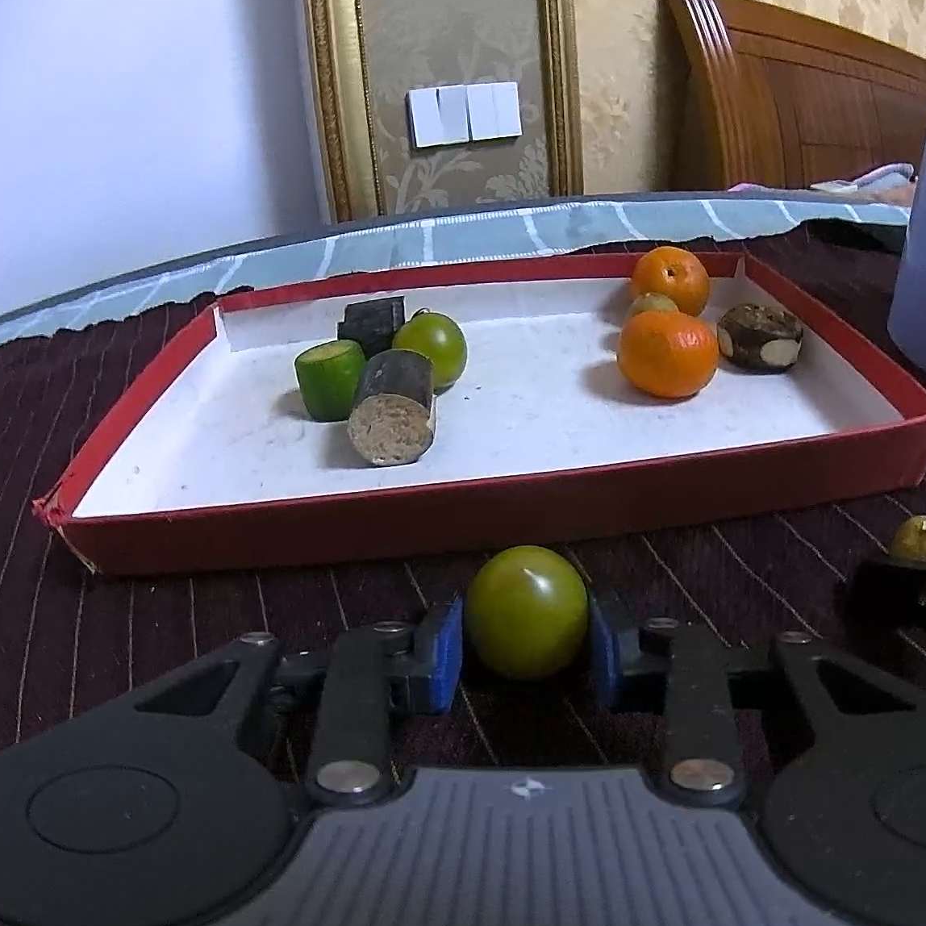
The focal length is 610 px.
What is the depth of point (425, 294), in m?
0.33
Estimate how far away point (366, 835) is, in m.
0.05
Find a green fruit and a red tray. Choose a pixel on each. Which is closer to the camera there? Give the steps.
Green fruit: at (525, 602), depth ≈ 13.4 cm
Red tray: at (207, 468), depth ≈ 23.2 cm
Compare the depths: 13.4 < 23.2
Closer to the camera: green fruit
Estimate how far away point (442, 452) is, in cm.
23.3
